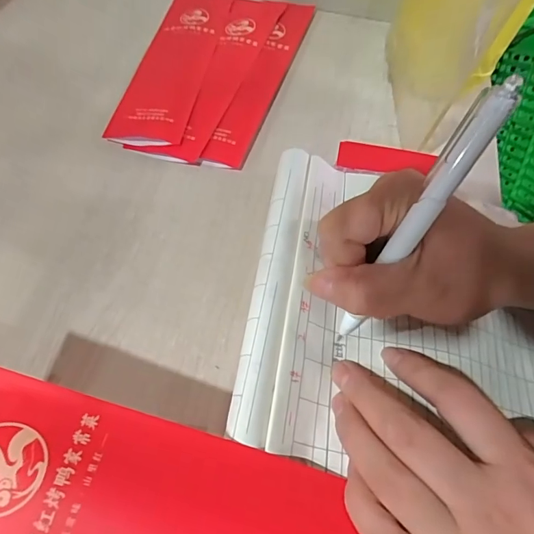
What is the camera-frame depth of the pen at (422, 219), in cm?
19.2
